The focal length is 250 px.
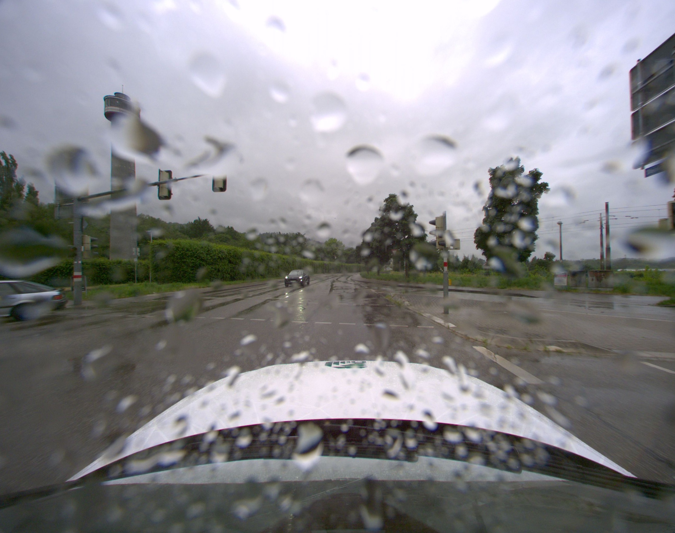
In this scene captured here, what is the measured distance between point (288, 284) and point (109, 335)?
55.2ft

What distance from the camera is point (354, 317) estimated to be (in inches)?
308

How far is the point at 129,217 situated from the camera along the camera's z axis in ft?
196

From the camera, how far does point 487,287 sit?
59.0 ft

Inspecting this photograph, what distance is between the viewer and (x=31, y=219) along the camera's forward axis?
66.4 m

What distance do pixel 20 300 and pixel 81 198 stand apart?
6.33 m

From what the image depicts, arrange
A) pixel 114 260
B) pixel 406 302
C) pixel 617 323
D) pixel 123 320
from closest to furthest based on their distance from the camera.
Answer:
pixel 617 323, pixel 123 320, pixel 406 302, pixel 114 260

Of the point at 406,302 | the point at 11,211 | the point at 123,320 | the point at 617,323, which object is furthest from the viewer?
the point at 11,211

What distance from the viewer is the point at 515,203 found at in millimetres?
18440

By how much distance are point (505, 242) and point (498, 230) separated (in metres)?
0.99

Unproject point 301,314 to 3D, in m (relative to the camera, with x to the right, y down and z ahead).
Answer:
(-1.35, 1.64, 8.43)

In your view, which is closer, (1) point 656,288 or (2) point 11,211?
(1) point 656,288

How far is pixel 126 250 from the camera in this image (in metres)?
59.1

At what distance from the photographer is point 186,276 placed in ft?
76.0

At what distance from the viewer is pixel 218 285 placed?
22259 millimetres

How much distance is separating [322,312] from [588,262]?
320 ft

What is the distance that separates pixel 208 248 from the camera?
24.9 meters

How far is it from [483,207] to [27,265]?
37.8 metres

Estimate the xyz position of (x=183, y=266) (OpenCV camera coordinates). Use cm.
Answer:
(-1440, 15, 2298)

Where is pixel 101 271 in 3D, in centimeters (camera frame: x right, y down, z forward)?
(-2312, 63, 2429)

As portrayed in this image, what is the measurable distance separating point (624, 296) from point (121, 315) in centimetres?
2326

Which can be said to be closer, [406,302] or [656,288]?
[406,302]

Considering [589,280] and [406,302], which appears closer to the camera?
[406,302]
